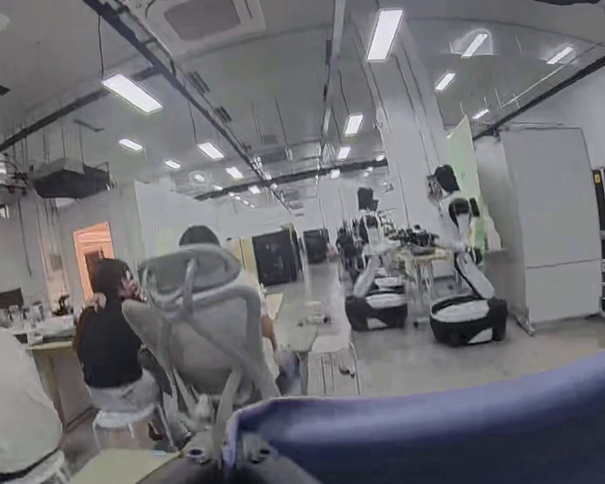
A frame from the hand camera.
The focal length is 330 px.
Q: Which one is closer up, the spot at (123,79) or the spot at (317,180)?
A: the spot at (123,79)
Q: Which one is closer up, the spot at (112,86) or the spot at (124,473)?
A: the spot at (124,473)
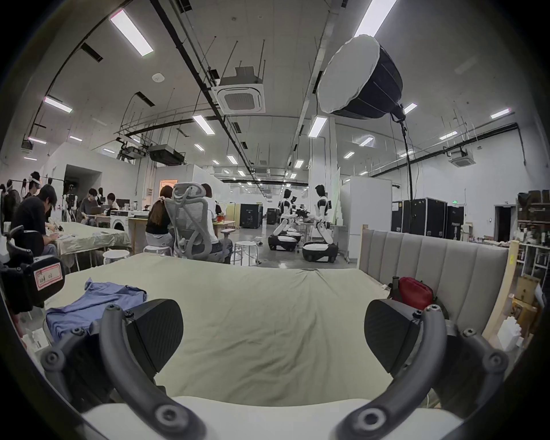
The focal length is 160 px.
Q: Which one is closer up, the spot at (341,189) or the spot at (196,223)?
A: the spot at (196,223)
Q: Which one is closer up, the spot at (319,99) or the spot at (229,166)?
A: the spot at (319,99)
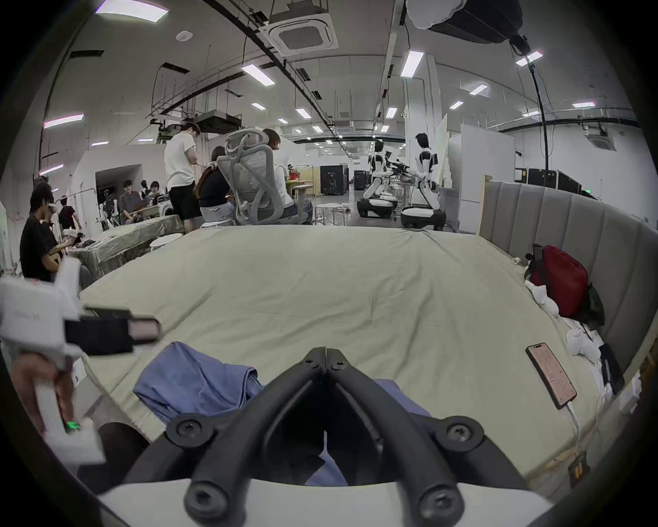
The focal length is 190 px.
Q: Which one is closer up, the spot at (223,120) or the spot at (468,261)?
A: the spot at (468,261)
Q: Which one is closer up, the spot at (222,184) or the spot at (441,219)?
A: the spot at (222,184)
